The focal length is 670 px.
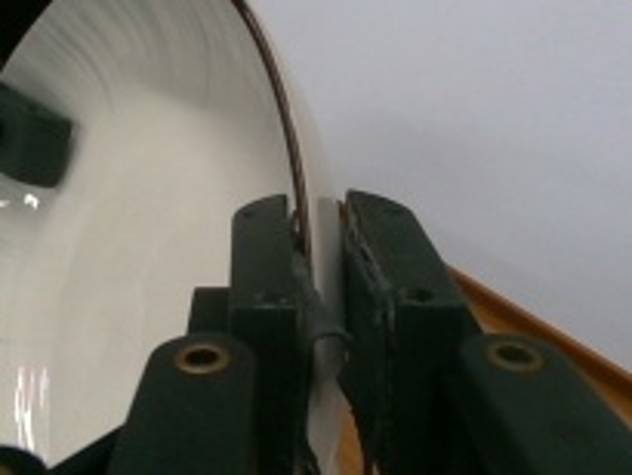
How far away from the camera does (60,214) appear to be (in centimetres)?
21.3

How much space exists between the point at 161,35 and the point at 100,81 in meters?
0.03

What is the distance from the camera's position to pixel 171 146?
7.37 inches

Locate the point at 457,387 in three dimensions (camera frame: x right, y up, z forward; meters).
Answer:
(0.014, -0.015, 0.071)

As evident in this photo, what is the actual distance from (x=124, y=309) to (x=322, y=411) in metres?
0.12

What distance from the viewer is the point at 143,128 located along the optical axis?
0.631 ft

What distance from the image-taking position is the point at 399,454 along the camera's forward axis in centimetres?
7.9

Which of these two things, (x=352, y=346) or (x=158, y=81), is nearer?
(x=352, y=346)

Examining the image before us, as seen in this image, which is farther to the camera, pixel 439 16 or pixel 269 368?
pixel 439 16

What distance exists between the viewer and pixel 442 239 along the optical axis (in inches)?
13.38

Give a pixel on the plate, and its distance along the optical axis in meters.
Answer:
(118, 198), 0.200 meters

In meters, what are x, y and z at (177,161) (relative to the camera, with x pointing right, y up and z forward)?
(-0.039, 0.021, 0.186)

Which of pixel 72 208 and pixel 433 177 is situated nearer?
pixel 72 208

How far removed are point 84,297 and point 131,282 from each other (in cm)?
2.2

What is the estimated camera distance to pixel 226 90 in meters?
0.17

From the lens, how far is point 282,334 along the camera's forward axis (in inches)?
3.01

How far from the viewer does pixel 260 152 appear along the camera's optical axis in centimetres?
16.5

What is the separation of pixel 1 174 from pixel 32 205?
1.5 cm
